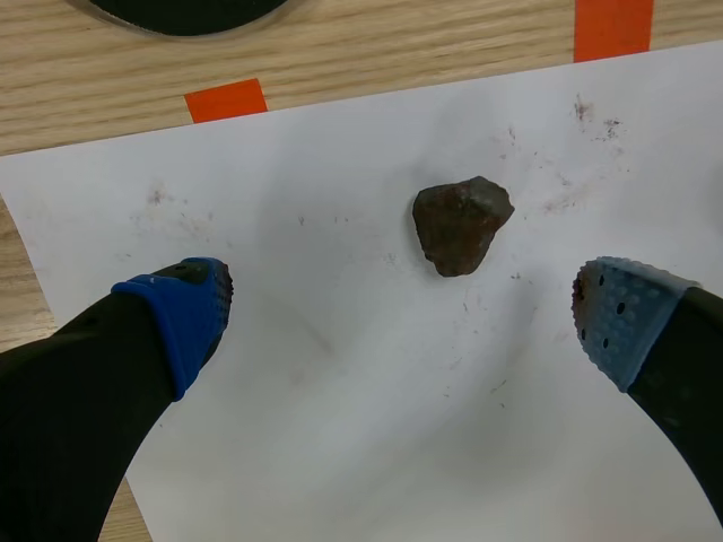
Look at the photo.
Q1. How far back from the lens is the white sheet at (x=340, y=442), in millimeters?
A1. 160 mm

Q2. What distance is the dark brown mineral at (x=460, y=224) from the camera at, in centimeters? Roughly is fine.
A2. 12 cm

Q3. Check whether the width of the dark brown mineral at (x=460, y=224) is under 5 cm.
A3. yes

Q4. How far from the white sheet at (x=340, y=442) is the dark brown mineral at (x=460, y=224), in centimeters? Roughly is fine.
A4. 9 cm

